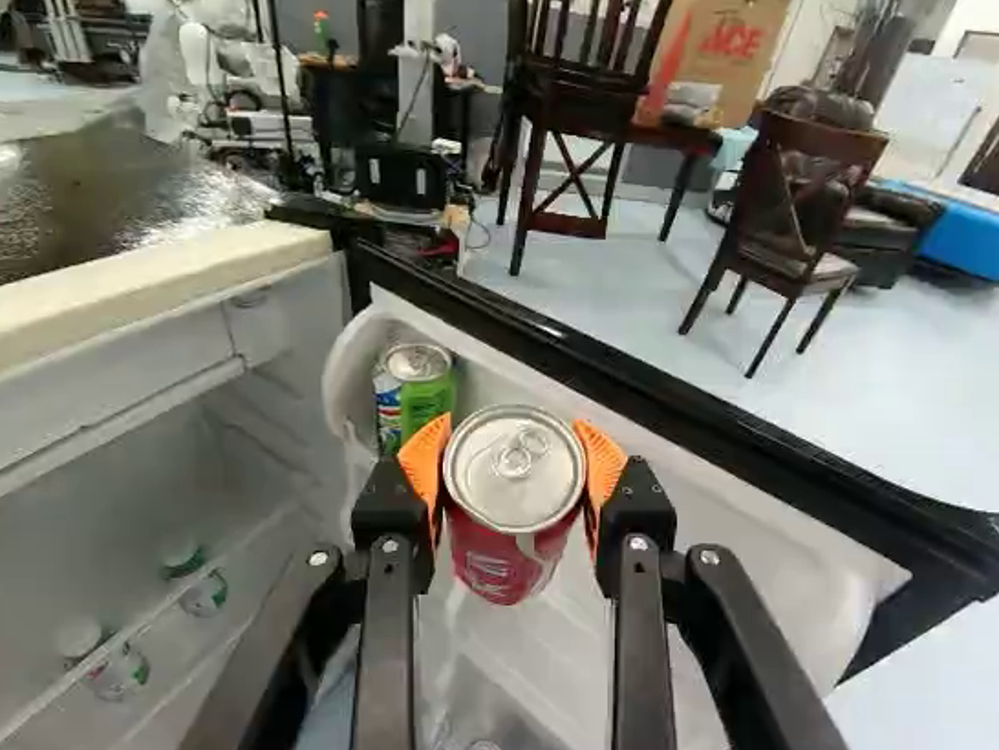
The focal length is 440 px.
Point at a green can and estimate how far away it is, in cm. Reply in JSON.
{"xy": [414, 374], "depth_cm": 32.8}
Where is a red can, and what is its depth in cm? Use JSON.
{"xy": [515, 463], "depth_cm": 16.3}
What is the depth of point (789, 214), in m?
1.581
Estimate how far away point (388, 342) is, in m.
0.363
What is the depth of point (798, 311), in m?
2.395
